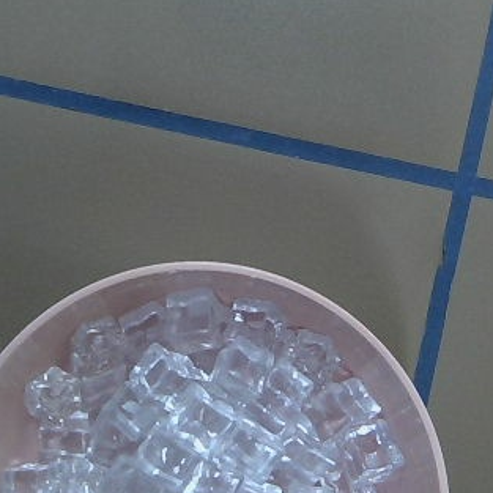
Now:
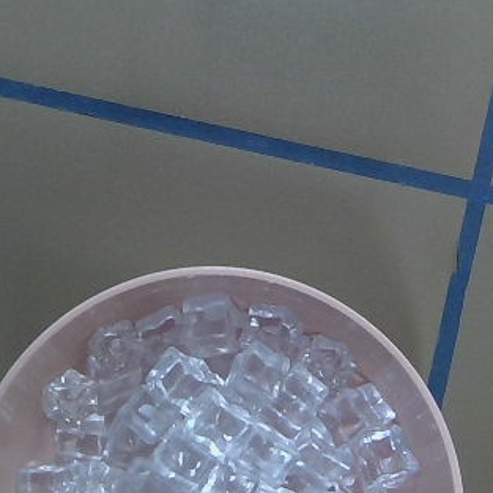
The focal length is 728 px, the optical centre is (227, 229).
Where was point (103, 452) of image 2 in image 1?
[87, 450]
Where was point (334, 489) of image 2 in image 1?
[320, 484]
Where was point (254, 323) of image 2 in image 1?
[238, 318]
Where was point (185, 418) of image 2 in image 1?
[169, 414]
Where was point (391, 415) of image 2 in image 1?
[376, 409]
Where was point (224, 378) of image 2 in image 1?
[208, 374]
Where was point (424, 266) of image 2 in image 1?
[410, 259]
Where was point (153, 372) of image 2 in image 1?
[137, 368]
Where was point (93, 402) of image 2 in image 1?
[77, 399]
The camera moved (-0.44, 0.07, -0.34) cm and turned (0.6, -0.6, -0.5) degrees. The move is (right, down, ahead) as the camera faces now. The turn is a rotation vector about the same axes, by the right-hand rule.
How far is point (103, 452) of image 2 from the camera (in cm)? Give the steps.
Same point in image 1: (87, 450)
Lens distortion: small
With the camera's turn undone = (87, 450) rotated by (-0.6, 0.6, 0.5) degrees = (92, 457)
Parallax in x = 92 - 103 = -11 px
Pixels from centre = 92 - 227 = -135 px
Depth = (focal length × move right - pixels from centre × move ahead) / parallax = (728 × (-0.44) - (-135) × (-0.34)) / (-11) = (-320.32 - 45.9) / (-11) = -366.22 / (-11) = 33.3 cm
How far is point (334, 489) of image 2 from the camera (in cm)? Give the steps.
Same point in image 1: (320, 484)
Lens distortion: small
With the camera's turn undone = (320, 484) rotated by (-0.6, 0.6, 0.5) degrees = (326, 494)
Parallax in x = 326 - 334 = -8 px, too small to triangulate
Estimated depth ≈ 33.6 cm
